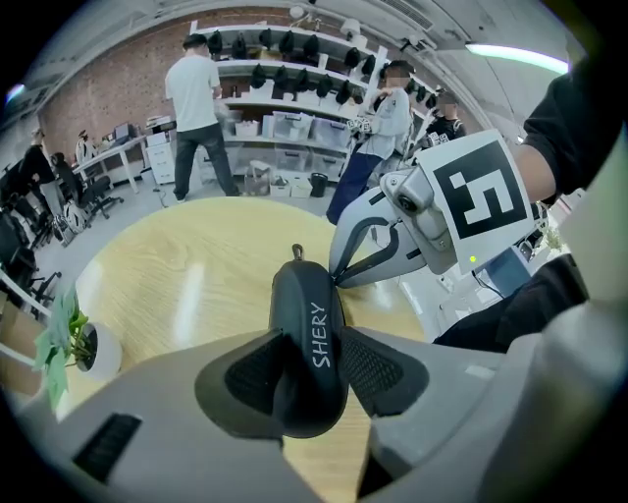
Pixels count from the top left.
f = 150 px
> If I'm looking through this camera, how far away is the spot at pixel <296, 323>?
Approximately 0.099 m.
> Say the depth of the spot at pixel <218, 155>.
Approximately 1.065 m.
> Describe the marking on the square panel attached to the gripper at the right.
A black-and-white blocky fiducial marker pattern
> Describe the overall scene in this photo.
A wide fisheye view shows a gripper holding a dark, elongated case over a light wooden table, with a second gripper reaching in from the right. A potted plant sits at the table's left side. Behind it is a workshop or office with several people, desks, chairs, a brick wall and white shelves full of dark items and bins.
